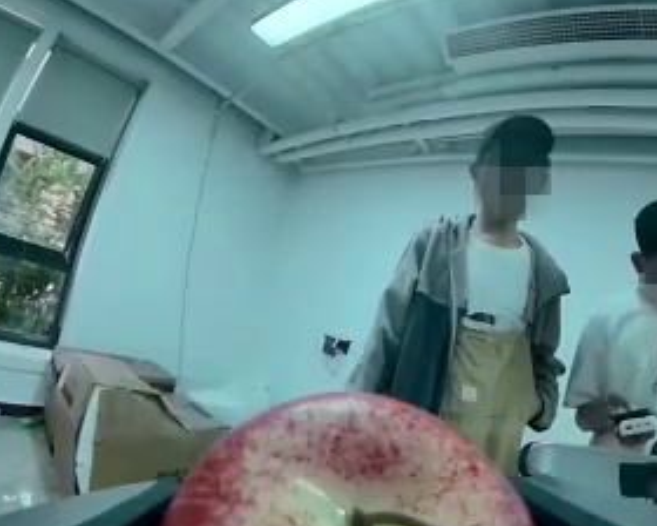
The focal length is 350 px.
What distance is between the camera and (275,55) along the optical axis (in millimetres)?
2395

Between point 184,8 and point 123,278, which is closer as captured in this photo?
point 184,8

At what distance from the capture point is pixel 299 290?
9.605 ft

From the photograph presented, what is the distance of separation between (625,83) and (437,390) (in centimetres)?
179.5

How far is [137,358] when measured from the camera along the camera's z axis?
242.3 centimetres

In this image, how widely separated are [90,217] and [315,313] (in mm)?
1807

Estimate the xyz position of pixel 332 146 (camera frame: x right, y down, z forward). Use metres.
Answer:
(0.023, -0.927, 2.806)

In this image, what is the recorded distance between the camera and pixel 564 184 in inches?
74.90

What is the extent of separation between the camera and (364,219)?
2745mm

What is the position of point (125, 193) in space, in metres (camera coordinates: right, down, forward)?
(-1.481, -0.537, 2.445)

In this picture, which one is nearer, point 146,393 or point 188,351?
point 146,393

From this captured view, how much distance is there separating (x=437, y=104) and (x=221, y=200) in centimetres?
185.1

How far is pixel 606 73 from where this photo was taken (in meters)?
1.347

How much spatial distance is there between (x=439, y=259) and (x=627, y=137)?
1.865m

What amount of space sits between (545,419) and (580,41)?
162.3 centimetres

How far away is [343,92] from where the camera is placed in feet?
8.695

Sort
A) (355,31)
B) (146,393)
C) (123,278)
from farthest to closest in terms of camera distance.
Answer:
(123,278), (355,31), (146,393)

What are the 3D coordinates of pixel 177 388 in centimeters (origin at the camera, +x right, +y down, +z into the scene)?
(-124.8, 99.2, 265.1)

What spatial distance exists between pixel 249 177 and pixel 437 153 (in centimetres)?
162.0

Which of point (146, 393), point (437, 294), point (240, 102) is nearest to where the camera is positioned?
point (437, 294)

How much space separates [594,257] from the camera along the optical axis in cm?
166.9

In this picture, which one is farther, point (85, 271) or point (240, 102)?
point (240, 102)

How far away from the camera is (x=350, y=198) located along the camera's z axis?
291.7 centimetres
